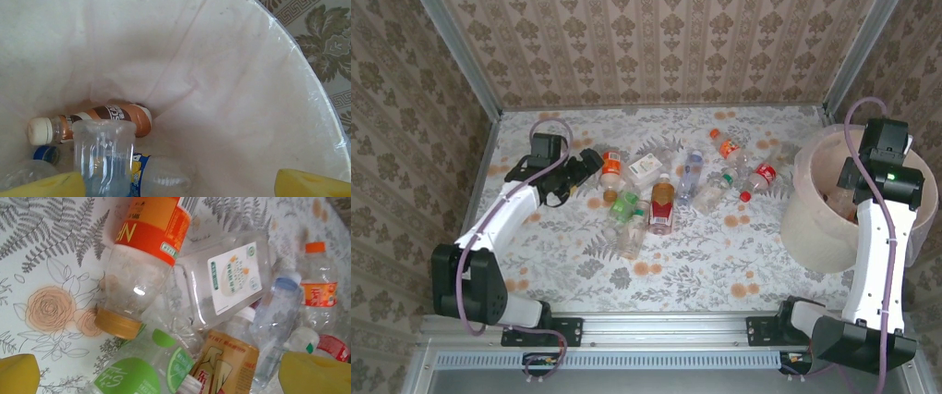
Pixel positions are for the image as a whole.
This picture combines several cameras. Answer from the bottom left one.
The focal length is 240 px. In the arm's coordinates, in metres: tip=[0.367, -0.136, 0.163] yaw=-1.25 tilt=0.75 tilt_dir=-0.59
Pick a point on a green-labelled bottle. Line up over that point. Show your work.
Green-labelled bottle: at (134, 390)
Going straight down, the gripper lands at: (58, 313)
Error right in the image ≈ 0.043 m
Error up in the image ≈ -0.061 m
Image right, in the arm's axes = (cos(yaw), sin(yaw)) = (cos(-1.25), sin(-1.25)) = (0.315, -0.949)
Image up, in the arm's axes = (-sin(yaw), cos(yaw)) = (0.949, 0.315)
Move = error right × image right + error up × image up = 0.043 × (0.315, -0.949) + (-0.061) × (0.949, 0.315) = (-0.044, -0.060) m
New position = tip + move = (0.367, -0.136) + (-0.044, -0.060) = (0.323, -0.196) m
Distance to move = √((-0.044)² + (-0.060)²) = 0.074 m
Lined up before moving (within 0.02 m)? 0.074 ≥ 0.02, so no
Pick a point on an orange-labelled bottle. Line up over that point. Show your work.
Orange-labelled bottle: at (155, 219)
Going straight down, the gripper lands at: (58, 313)
Error right in the image ≈ 0.062 m
Error up in the image ≈ 0.078 m
Image right, in the arm's axes = (cos(yaw), sin(yaw)) = (cos(-1.25), sin(-1.25)) = (0.315, -0.949)
Image up, in the arm's axes = (-sin(yaw), cos(yaw)) = (0.949, 0.315)
Move = error right × image right + error up × image up = 0.062 × (0.315, -0.949) + 0.078 × (0.949, 0.315) = (0.094, -0.034) m
New position = tip + move = (0.367, -0.136) + (0.094, -0.034) = (0.461, -0.170) m
Distance to move = √(0.094² + (-0.034)²) = 0.100 m
Lined up before moving (within 0.02 m)? 0.100 ≥ 0.02, so no
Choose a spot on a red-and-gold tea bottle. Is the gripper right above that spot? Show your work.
Red-and-gold tea bottle: at (223, 375)
Going straight down, the gripper lands at: (58, 313)
Error right in the image ≈ 0.154 m
Error up in the image ≈ -0.078 m
Image right, in the arm's axes = (cos(yaw), sin(yaw)) = (cos(-1.25), sin(-1.25)) = (0.315, -0.949)
Image up, in the arm's axes = (-sin(yaw), cos(yaw)) = (0.949, 0.315)
Move = error right × image right + error up × image up = 0.154 × (0.315, -0.949) + (-0.078) × (0.949, 0.315) = (-0.026, -0.171) m
New position = tip + move = (0.367, -0.136) + (-0.026, -0.171) = (0.341, -0.307) m
Distance to move = √((-0.026)² + (-0.171)²) = 0.173 m
Lined up (within 0.02 m)? 0.173 ≥ 0.02, so no
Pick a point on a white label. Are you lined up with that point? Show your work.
White label: at (226, 278)
Going straight down, the gripper lands at: (58, 313)
Error right in the image ≈ 0.160 m
Error up in the image ≈ 0.027 m
Image right, in the arm's axes = (cos(yaw), sin(yaw)) = (cos(-1.25), sin(-1.25)) = (0.315, -0.949)
Image up, in the arm's axes = (-sin(yaw), cos(yaw)) = (0.949, 0.315)
Move = error right × image right + error up × image up = 0.160 × (0.315, -0.949) + 0.027 × (0.949, 0.315) = (0.076, -0.143) m
New position = tip + move = (0.367, -0.136) + (0.076, -0.143) = (0.443, -0.279) m
Distance to move = √(0.076² + (-0.143)²) = 0.162 m
Lined up (within 0.02 m)? 0.162 ≥ 0.02, so no
